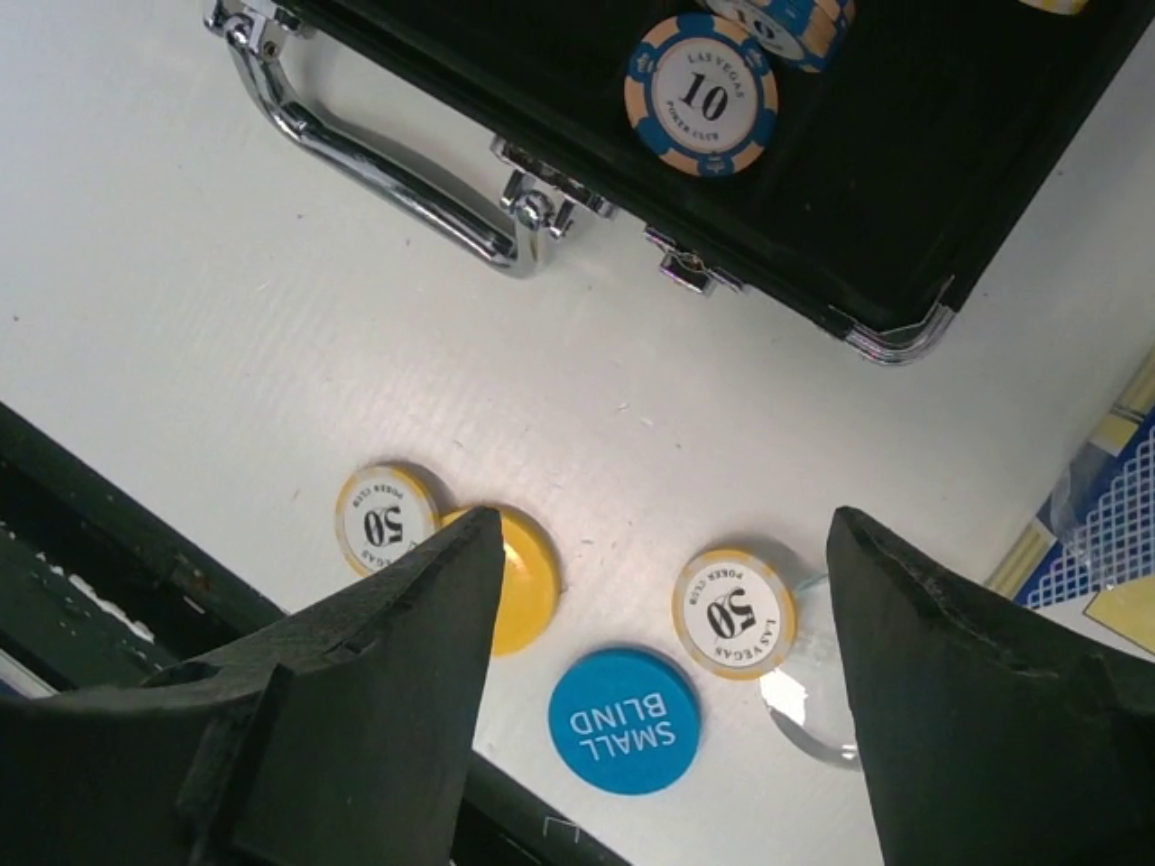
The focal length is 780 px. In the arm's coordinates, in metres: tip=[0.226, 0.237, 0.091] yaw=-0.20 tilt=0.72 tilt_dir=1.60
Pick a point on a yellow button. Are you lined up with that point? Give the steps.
Yellow button: at (531, 572)
Going straight down, the gripper lands at: (723, 433)
Error right in the picture: about -0.060 m
Error up in the picture: about -0.046 m
Picture right, in the arm's axes = (cos(yaw), sin(yaw)) = (cos(-0.20), sin(-0.20)) = (0.980, -0.199)
Picture up, in the arm's axes = (-sin(yaw), cos(yaw)) = (0.199, 0.980)
Move = error right * picture right + error up * picture up = -0.060 * (0.980, -0.199) + (-0.046) * (0.199, 0.980) = (-0.068, -0.033) m
Target = tip + move = (0.226, 0.237) + (-0.068, -0.033) = (0.158, 0.204) m
Distance to move = sqrt((-0.068)^2 + (-0.033)^2) = 0.076 m
Lined up (within 0.02 m)? 0.076 >= 0.02, so no
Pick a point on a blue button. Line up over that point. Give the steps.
Blue button: at (621, 699)
Going straight down, the gripper lands at: (723, 433)
Error right in the picture: about -0.031 m
Error up in the picture: about -0.086 m
Picture right, in the arm's axes = (cos(yaw), sin(yaw)) = (cos(-0.20), sin(-0.20)) = (0.980, -0.199)
Picture up, in the arm's axes = (-sin(yaw), cos(yaw)) = (0.199, 0.980)
Move = error right * picture right + error up * picture up = -0.031 * (0.980, -0.199) + (-0.086) * (0.199, 0.980) = (-0.047, -0.078) m
Target = tip + move = (0.226, 0.237) + (-0.047, -0.078) = (0.179, 0.159) m
Distance to move = sqrt((-0.047)^2 + (-0.078)^2) = 0.091 m
Lined up to begin with (within 0.02 m)? 0.091 >= 0.02, so no
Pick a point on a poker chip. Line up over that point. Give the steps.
Poker chip: at (702, 91)
Going straight down, the gripper lands at: (723, 433)
Error right in the picture: about -0.003 m
Error up in the picture: about 0.092 m
Picture right, in the arm's axes = (cos(yaw), sin(yaw)) = (cos(-0.20), sin(-0.20)) = (0.980, -0.199)
Picture up, in the arm's axes = (-sin(yaw), cos(yaw)) = (0.199, 0.980)
Move = error right * picture right + error up * picture up = -0.003 * (0.980, -0.199) + 0.092 * (0.199, 0.980) = (0.015, 0.091) m
Target = tip + move = (0.226, 0.237) + (0.015, 0.091) = (0.241, 0.328) m
Distance to move = sqrt(0.015^2 + 0.091^2) = 0.092 m
Lined up to begin with (within 0.02 m)? 0.092 >= 0.02, so no
